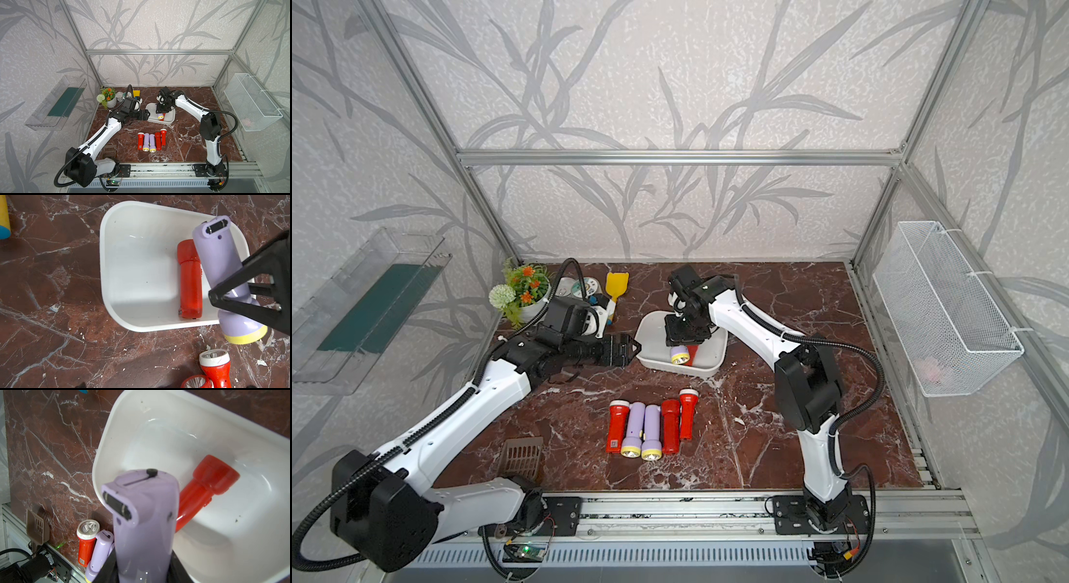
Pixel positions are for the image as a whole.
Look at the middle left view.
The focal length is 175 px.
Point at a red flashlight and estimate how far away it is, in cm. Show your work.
Location: (190, 281)
Edge pixels: (180, 279), (201, 278)
Size in the image = √((201 - 180)² + (279 - 278)²) = 21 px
Physical size ≈ 3.4 cm
Depth = focal length × physical size / size in the image = 175 × 3.4 / 21 = 28.3 cm
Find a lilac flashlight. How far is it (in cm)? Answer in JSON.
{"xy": [219, 257], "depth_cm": 16.6}
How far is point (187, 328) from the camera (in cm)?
30.6
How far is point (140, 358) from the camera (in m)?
0.27
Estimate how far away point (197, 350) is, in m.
0.31
